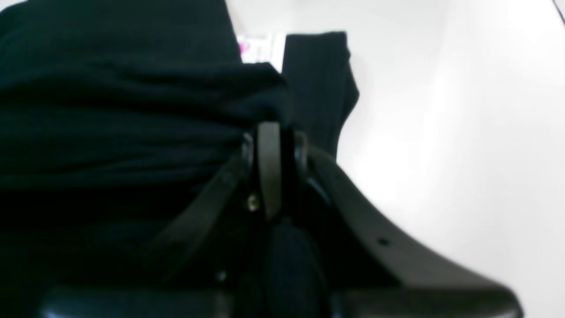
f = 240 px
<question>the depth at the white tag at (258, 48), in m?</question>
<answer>0.168</answer>
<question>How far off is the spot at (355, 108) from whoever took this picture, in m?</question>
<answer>0.170</answer>
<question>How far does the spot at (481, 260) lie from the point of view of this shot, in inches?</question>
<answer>6.1</answer>
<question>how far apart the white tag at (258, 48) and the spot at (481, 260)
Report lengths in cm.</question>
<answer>20.4</answer>
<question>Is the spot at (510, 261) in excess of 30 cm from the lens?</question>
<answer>No.</answer>
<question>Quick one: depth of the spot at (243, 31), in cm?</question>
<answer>17.2</answer>
